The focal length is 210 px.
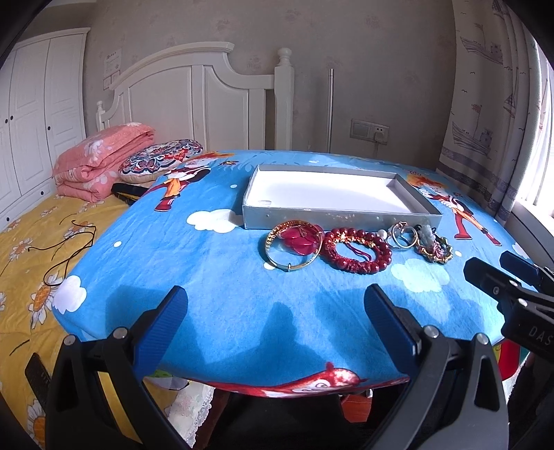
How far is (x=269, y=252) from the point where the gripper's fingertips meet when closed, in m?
0.108

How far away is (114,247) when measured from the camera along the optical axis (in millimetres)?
235

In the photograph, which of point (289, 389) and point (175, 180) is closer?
point (289, 389)

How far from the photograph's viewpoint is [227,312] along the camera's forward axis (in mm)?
171

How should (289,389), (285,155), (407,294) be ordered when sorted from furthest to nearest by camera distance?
(285,155)
(407,294)
(289,389)

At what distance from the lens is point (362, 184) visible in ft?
1.301

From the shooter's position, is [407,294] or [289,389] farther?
[407,294]

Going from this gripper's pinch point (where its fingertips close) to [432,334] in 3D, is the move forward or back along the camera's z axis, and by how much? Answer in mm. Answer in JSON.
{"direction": "back", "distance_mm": 71}

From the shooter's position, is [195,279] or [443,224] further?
[443,224]

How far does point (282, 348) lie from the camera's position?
0.145 meters

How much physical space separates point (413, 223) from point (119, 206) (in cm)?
95.7

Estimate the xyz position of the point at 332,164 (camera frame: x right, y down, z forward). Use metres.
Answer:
(0.145, -0.165, 0.526)

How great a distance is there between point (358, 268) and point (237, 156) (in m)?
0.448

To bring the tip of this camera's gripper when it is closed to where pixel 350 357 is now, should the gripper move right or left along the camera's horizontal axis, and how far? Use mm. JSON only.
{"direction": "right", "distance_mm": 57}

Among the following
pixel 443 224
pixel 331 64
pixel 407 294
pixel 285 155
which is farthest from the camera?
pixel 331 64

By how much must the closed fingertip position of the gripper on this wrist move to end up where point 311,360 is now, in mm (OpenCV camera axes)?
(26, 64, 5)

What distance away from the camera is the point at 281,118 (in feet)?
2.786

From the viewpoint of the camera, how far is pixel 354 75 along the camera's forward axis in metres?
0.715

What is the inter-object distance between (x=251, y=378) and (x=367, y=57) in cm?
108.4

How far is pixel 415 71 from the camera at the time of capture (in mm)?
602

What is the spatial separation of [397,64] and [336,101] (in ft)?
1.189

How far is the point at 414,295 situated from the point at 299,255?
13.5 cm

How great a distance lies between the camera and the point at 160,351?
2.81 inches

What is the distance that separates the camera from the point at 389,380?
0.115 m

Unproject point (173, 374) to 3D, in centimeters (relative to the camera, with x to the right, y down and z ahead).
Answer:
(-8.1, 11.6, 12.6)

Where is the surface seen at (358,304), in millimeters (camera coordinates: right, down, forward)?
(76, 70, 177)

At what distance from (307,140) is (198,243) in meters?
0.843
